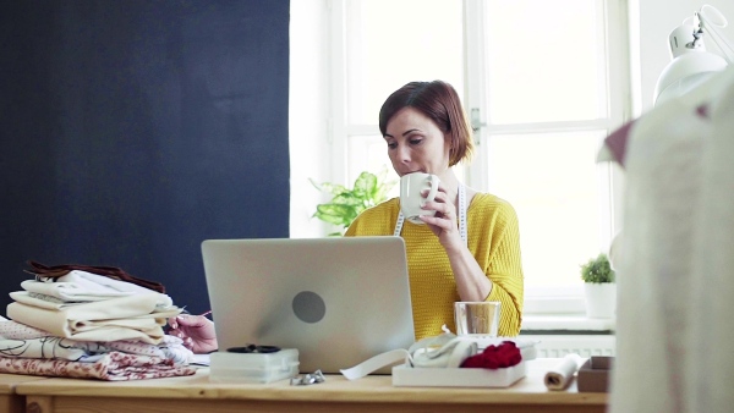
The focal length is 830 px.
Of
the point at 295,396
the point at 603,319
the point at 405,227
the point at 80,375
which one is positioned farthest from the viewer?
the point at 603,319

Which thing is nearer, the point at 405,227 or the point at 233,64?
the point at 405,227

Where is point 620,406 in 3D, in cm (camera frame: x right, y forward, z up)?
(17, 56, -14)

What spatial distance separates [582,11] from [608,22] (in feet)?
0.43

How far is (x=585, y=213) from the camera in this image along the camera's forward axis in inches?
140

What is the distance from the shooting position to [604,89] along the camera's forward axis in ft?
11.7

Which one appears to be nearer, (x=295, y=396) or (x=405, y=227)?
(x=295, y=396)

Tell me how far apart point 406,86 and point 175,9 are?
148 centimetres

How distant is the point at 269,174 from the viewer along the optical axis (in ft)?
10.8

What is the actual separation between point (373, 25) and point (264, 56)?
0.66 meters

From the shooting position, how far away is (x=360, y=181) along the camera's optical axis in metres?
3.38

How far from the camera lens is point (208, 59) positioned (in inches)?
133

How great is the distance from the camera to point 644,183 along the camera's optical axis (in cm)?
55

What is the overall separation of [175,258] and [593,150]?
182 cm

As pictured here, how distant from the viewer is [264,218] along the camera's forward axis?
10.8ft

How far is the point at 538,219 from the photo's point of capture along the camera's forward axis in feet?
11.7

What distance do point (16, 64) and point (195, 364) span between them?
230 centimetres

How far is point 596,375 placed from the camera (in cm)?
117

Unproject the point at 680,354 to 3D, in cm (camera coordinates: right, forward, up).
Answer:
(21, 54, -10)

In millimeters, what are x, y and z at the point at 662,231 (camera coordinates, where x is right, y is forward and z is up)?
(196, 546, -17)

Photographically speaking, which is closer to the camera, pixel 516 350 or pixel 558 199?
pixel 516 350

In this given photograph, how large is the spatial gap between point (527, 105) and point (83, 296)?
248 cm

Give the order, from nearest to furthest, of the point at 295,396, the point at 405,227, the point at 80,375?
the point at 295,396 → the point at 80,375 → the point at 405,227
